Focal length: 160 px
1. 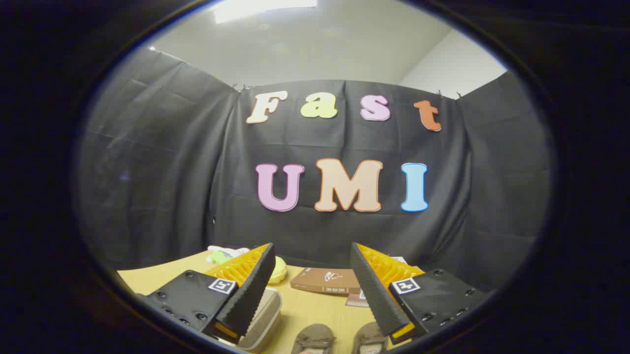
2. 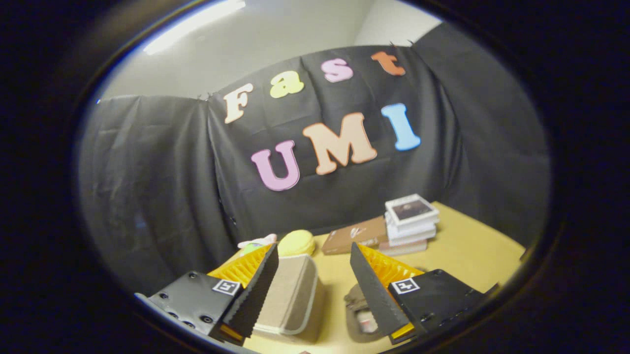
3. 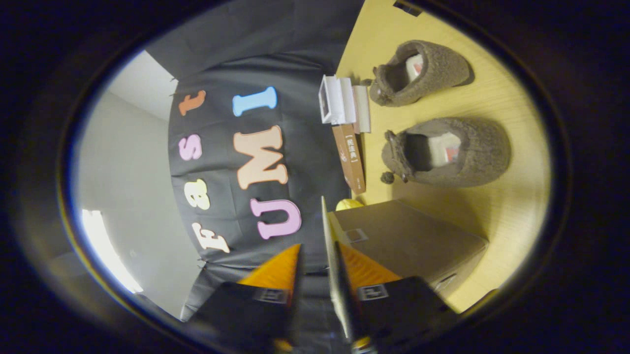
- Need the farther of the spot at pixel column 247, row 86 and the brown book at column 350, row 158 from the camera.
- The spot at pixel column 247, row 86.
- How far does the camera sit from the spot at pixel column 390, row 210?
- Roughly 29.9 cm.
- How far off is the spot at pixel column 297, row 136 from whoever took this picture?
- Roughly 88.9 cm.
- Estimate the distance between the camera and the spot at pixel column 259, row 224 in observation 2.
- Roughly 101.9 cm.
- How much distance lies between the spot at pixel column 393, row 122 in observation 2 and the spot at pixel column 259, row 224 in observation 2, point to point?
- Roughly 114.3 cm.
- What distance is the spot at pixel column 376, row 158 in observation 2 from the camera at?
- Roughly 86.9 cm.
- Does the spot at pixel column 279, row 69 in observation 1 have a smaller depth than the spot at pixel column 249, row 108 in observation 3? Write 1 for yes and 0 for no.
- 0
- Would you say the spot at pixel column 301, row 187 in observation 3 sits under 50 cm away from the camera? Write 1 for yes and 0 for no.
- 0
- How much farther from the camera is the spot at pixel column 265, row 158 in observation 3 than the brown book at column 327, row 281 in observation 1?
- 41.8 cm.
